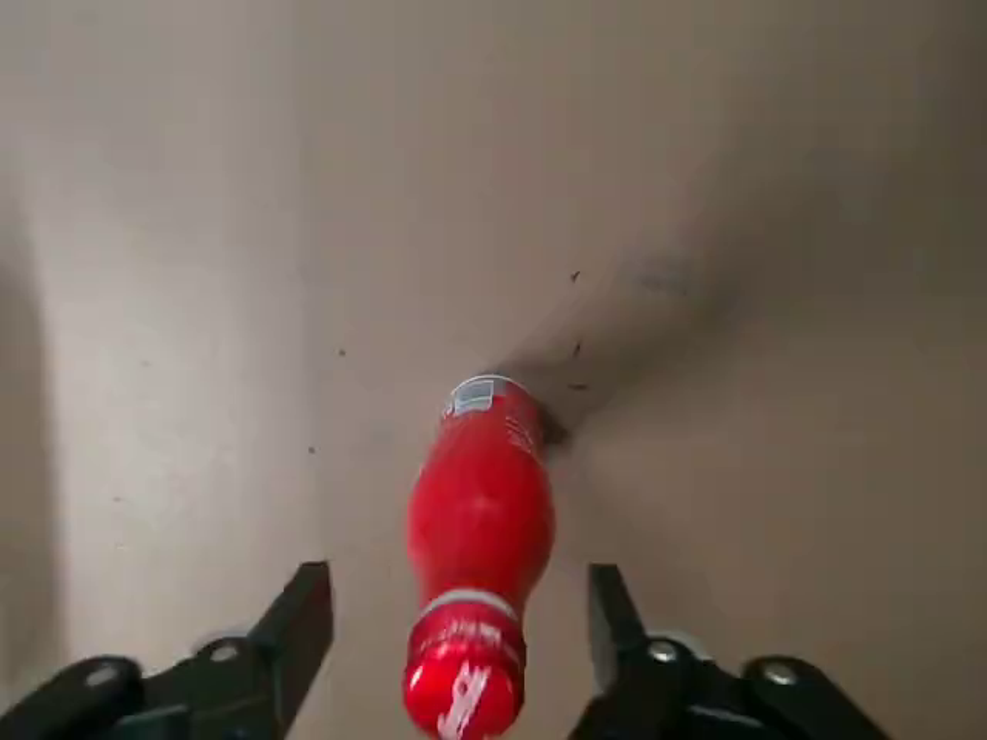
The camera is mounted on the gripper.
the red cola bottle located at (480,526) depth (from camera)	17.1 cm
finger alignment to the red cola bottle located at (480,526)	Right by 0.4 cm, then up by 0.9 cm
